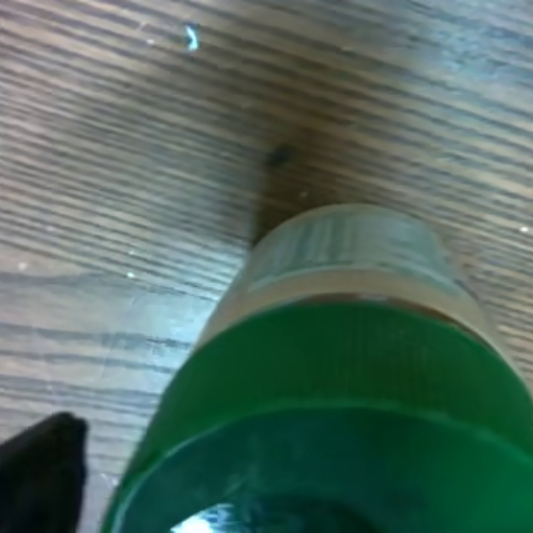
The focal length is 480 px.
Prompt: Can you tell me how I should move the hand, sideways, vertically and forward or back, to get to the green lid at (347,421) in inches? Answer in a sentence.
Response: Travel 0.1 inches right, 1.2 inches up and 1.1 inches back.

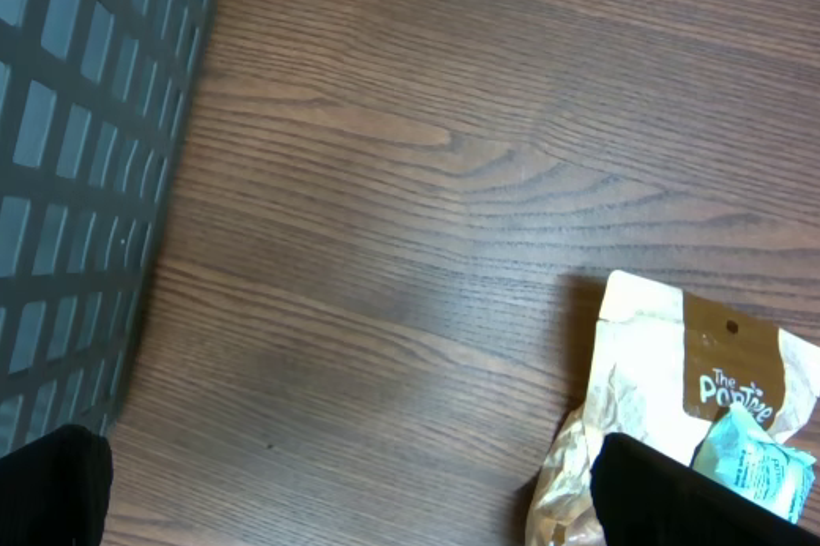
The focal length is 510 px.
Prompt: Can you tell me how I should move the hand, sideways, vertically and forward or back, to get to the packet at (762,469) in inches? Answer in a sentence.
Response: Travel 7.7 inches right, 4.4 inches down and 4.0 inches forward.

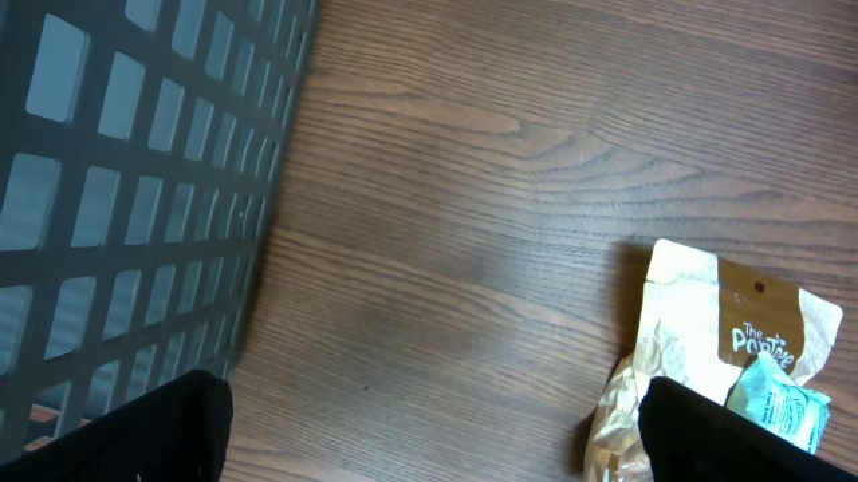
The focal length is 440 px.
Prompt: Can you tell me how I should move the hand, sideways, vertically and forward or back, to get to the packet at (784,407) in inches? Answer in a sentence.
Response: Travel 7.7 inches right, 4.4 inches down and 4.0 inches forward.

